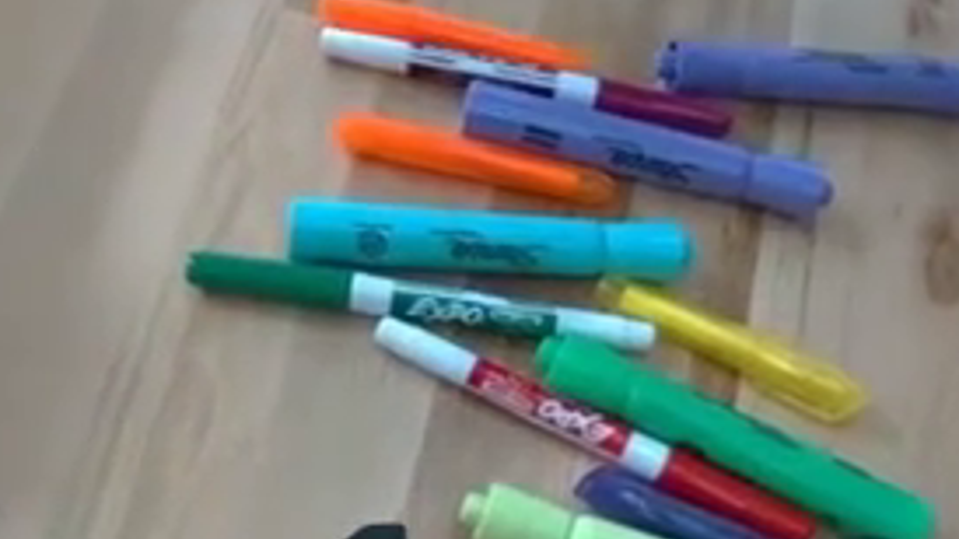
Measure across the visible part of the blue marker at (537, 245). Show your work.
True span ≈ 12.1 cm
Edges: (287, 229), (692, 256)
Span in pixels = sqrt((692 - 287)^2 + (256 - 229)^2) = 406 px
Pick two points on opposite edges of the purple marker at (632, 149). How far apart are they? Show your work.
True span ≈ 12.0 cm
Edges: (466, 108), (830, 198)
Span in pixels = sqrt((830 - 466)^2 + (198 - 108)^2) = 375 px
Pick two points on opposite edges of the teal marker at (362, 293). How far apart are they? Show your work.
True span ≈ 13.7 cm
Edges: (186, 267), (654, 336)
Span in pixels = sqrt((654 - 186)^2 + (336 - 267)^2) = 473 px
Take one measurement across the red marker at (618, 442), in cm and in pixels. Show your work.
True span ≈ 13.7 cm
Edges: (380, 323), (808, 537)
Span in pixels = sqrt((808 - 380)^2 + (537 - 323)^2) = 479 px
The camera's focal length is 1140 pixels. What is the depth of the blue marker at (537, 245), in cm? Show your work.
Depth = focal length * true span / span in pixels = 1140 * 12.1 / 406 = 34.0 cm
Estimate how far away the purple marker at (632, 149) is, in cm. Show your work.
Depth = focal length * true span / span in pixels = 1140 * 12.0 / 375 = 36.5 cm
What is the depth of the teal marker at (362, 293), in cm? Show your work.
Depth = focal length * true span / span in pixels = 1140 * 13.7 / 473 = 33.0 cm
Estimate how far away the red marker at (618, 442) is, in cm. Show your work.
Depth = focal length * true span / span in pixels = 1140 * 13.7 / 479 = 32.6 cm
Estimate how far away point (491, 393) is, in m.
0.325
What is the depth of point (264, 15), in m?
0.372
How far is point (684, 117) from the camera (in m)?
0.375
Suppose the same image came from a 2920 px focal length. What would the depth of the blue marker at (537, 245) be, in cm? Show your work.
Depth = focal length * true span / span in pixels = 2920 * 12.1 / 406 = 87.0 cm
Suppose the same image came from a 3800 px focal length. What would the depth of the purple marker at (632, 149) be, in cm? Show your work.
Depth = focal length * true span / span in pixels = 3800 * 12.0 / 375 = 121.6 cm
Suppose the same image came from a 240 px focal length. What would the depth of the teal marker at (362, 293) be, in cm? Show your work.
Depth = focal length * true span / span in pixels = 240 * 13.7 / 473 = 7.0 cm
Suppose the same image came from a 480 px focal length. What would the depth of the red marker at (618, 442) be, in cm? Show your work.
Depth = focal length * true span / span in pixels = 480 * 13.7 / 479 = 13.7 cm
